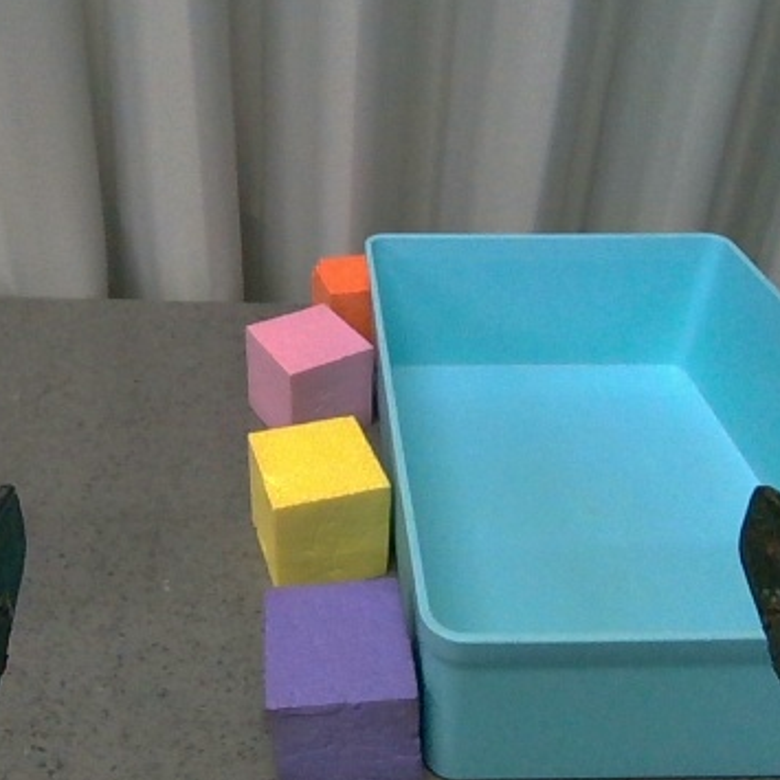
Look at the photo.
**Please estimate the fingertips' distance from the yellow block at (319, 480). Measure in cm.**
33.4 cm away.

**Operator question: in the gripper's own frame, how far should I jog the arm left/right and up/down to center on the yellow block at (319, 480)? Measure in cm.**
Move the gripper 0.4 cm to the right and 21.5 cm down.

